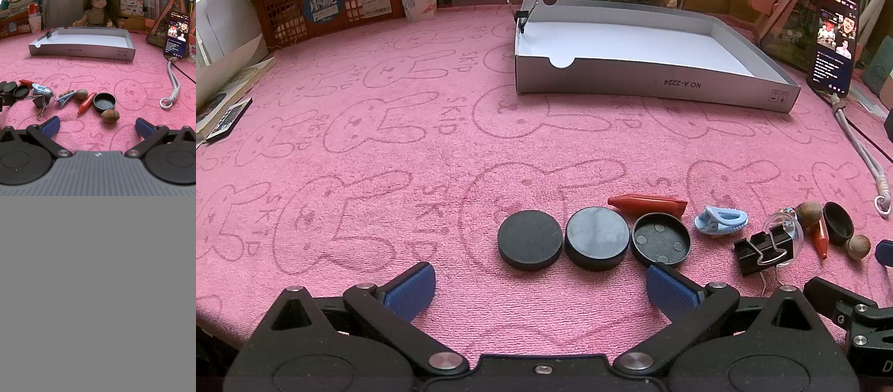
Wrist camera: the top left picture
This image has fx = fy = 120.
### Based on this photo, what's the distance between the shallow grey cardboard tray at (82, 51) and the brown hazelnut at (110, 115)?
A. 10.7 cm
B. 20.0 cm
C. 37.5 cm
B

### The brown hazelnut at (110, 115) — how wide is it in reality?
2.2 cm

### Farther one, the shallow grey cardboard tray at (82, 51) or the brown hazelnut at (110, 115)?
A. the shallow grey cardboard tray
B. the brown hazelnut
A

